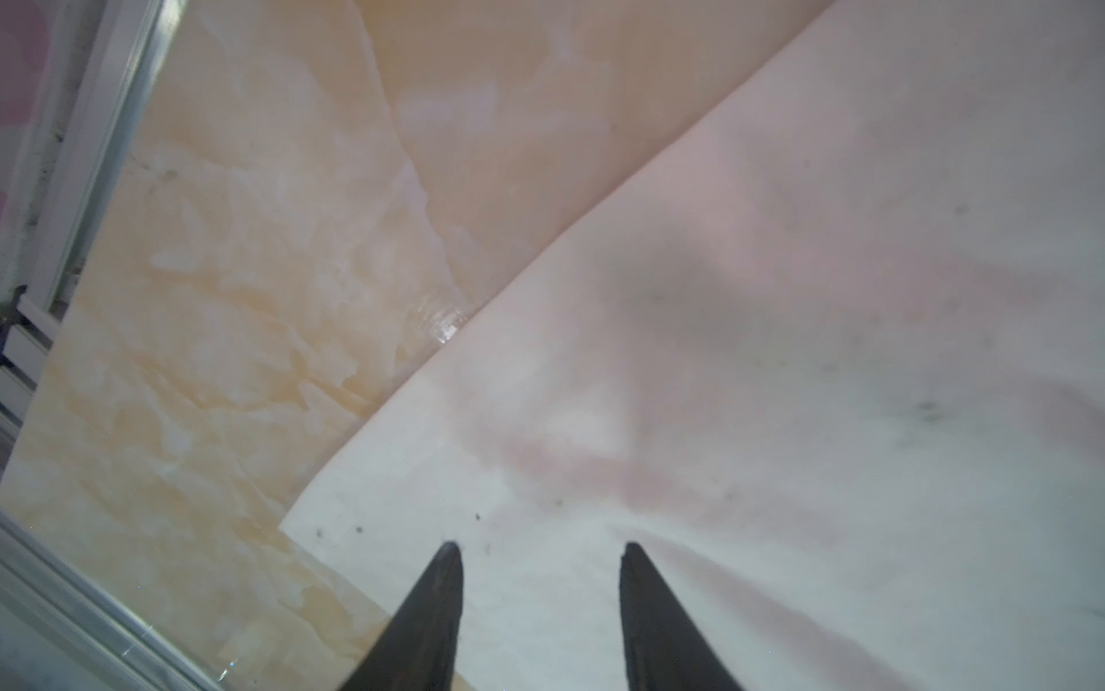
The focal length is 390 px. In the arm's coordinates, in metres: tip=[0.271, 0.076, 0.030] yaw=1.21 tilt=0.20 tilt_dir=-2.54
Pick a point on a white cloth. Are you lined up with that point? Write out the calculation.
White cloth: pixel (784, 378)
Where the gripper would land: (550, 491)
Error right in the picture ≈ 0.057 m
Error up in the picture ≈ 0.041 m
Picture right, in the arm's axes = (cos(yaw), sin(yaw)) = (cos(1.21), sin(1.21)) = (0.353, 0.936)
Picture up, in the arm's axes = (-sin(yaw), cos(yaw)) = (-0.936, 0.353)
Move = error right * picture right + error up * picture up = 0.057 * (0.353, 0.936) + 0.041 * (-0.936, 0.353) = (-0.018, 0.068) m
Target = tip + move = (0.271, 0.076) + (-0.018, 0.068) = (0.253, 0.144) m
Length of the move = sqrt((-0.018)^2 + 0.068^2) = 0.070 m
Lined up (within 0.02 m)? 0.070 >= 0.02, so no
